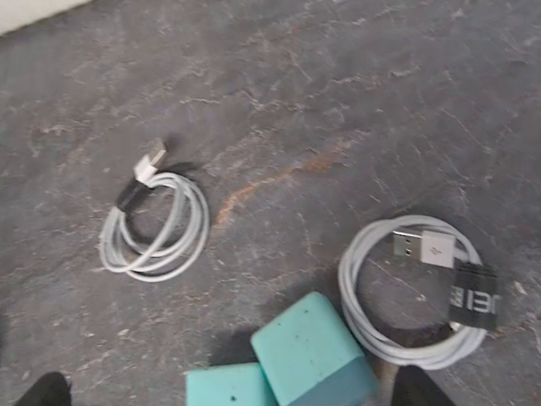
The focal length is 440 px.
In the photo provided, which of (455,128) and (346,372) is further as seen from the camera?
(455,128)

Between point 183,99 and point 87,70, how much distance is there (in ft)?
0.327

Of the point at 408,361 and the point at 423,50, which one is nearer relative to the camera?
the point at 408,361

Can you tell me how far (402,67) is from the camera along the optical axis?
25.2cm

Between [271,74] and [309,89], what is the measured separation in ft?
0.092

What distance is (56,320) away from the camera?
0.933 ft

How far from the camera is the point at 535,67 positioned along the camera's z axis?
23.0 cm

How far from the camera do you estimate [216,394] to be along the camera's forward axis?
0.216 metres

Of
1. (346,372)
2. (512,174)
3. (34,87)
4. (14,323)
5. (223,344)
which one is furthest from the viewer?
(34,87)

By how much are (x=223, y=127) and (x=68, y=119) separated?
5.43 inches

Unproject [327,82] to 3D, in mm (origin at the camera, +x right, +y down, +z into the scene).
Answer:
(33, -69, 264)

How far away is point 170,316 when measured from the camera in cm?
26.0

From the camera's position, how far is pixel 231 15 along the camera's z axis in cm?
29.9

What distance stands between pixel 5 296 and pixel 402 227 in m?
0.273

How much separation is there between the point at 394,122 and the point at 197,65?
0.461ft

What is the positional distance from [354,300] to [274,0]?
19.0 centimetres

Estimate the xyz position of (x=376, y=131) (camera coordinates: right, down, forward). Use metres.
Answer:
(0.058, -0.039, 0.248)

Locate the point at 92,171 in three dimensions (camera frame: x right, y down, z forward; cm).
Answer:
(-13.1, -2.2, 30.5)

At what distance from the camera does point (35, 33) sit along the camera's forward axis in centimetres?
36.5

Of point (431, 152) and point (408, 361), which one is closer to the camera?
point (408, 361)

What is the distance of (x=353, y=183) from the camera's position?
0.803ft

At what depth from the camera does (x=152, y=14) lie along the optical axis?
0.324 meters

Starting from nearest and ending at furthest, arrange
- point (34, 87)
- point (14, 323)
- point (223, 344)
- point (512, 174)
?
point (512, 174), point (223, 344), point (14, 323), point (34, 87)
